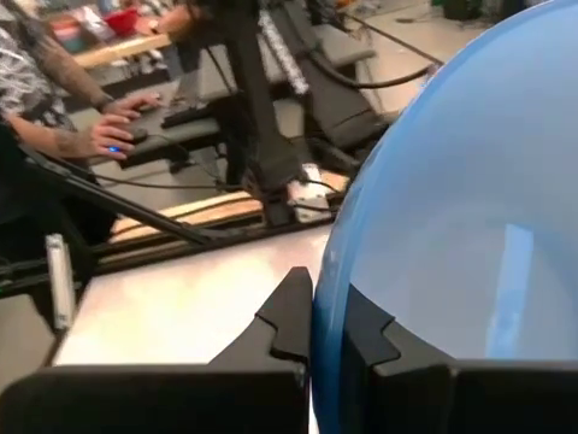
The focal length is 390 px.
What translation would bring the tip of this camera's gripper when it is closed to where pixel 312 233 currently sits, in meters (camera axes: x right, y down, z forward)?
(0.033, 0.009, 0.570)

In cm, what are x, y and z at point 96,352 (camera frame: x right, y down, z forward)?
(-28.1, 19.8, 55.6)

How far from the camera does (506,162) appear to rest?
0.13 metres

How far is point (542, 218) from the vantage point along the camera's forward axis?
13.7 centimetres

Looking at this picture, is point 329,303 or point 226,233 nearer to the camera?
point 329,303

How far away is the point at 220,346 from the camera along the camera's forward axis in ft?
1.70

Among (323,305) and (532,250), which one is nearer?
(323,305)

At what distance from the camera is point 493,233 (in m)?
0.14

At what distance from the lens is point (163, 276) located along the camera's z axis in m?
0.67

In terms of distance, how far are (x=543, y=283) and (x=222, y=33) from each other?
1.475ft

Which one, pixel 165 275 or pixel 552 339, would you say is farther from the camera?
pixel 165 275

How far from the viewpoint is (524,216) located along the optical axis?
136 millimetres

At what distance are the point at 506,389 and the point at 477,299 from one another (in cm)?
11.2

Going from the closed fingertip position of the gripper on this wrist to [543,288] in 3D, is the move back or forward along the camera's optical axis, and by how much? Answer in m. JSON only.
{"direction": "forward", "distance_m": 0.032}

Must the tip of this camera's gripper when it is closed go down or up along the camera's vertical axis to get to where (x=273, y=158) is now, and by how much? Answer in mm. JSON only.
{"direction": "up", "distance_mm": 106}

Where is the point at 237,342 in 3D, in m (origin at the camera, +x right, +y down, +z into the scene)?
(-0.009, 0.021, 0.065)

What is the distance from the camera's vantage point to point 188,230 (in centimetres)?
67.2

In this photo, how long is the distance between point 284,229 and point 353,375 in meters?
0.62

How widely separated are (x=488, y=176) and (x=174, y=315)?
54.2 centimetres

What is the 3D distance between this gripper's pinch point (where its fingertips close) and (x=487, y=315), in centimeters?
7.0

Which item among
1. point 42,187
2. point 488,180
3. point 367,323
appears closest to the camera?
point 367,323

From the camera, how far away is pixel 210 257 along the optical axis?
0.69 meters

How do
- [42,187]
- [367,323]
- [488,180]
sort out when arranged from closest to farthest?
[367,323] < [488,180] < [42,187]

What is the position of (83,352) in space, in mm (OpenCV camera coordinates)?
(-303, 200, 561)

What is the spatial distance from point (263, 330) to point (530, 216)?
112 millimetres

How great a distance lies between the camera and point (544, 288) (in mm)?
141
